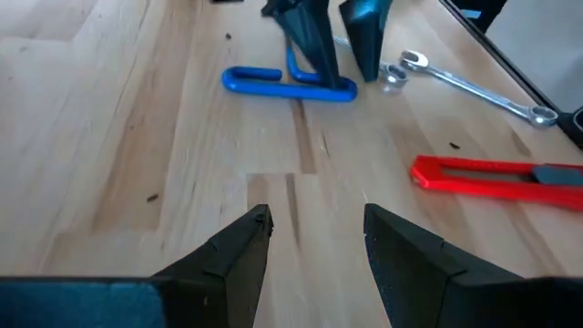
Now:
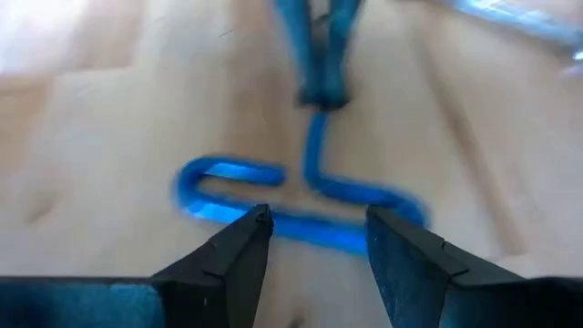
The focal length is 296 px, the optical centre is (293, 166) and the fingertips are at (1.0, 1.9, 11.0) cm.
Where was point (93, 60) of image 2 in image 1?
[37, 33]
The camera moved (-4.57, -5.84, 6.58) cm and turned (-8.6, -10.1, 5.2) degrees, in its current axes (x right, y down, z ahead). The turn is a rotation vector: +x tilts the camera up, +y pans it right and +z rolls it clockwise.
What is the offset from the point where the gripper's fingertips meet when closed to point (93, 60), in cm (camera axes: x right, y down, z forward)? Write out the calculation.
Same point in image 1: (37, 33)
Lens distortion: small
Without the rotation = (37, 33) rotated by (8.6, 10.1, -5.2) degrees = (91, 18)
Disparity in y = 18 − 60 = -42 px
Pixels from centre = 18 − 166 = -148 px
Depth = (focal length × move down − pixels from centre × move ahead) / disparity = (296 × (-5.84) − (-148) × 6.58) / (-42) = (-1728.64 − (-973.84)) / (-42) = -754.8 / (-42) = 18.0 cm
Right of the camera = (x − centre x) × depth / focal length = (93 − 293) × 18.0 / 296 = -12.2 cm
Down from the camera = (y − centre y) × depth / focal length = (60 − 166) × 18.0 / 296 = -6.4 cm
From the fingertips = (right, down, depth) − fingertips = (-12.2, -6.4, 18.0) − (1.0, 1.9, 11.0) = (-13.2, -8.3, 7.0) cm
Between the fingers? no
